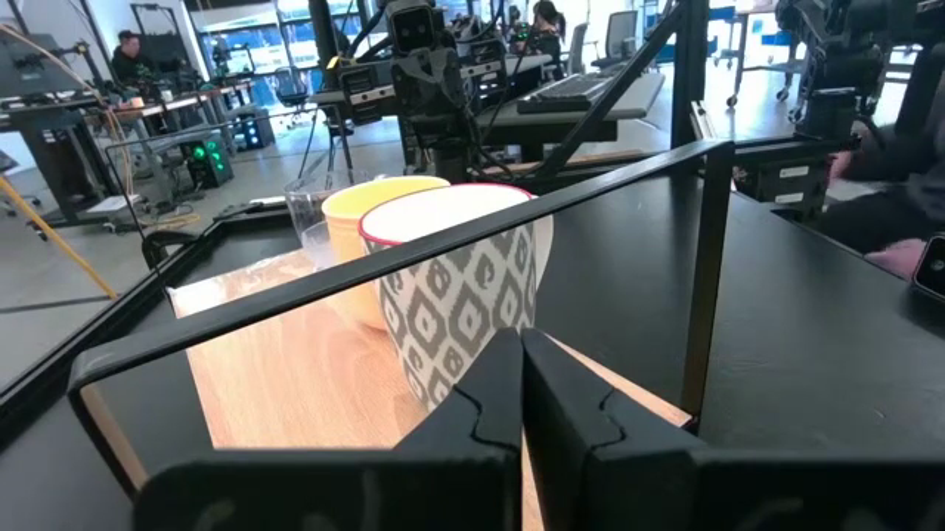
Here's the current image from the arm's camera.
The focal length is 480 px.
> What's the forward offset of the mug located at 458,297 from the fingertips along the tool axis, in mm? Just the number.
93
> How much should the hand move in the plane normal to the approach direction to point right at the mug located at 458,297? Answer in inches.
left: 0.7; down: 1.0
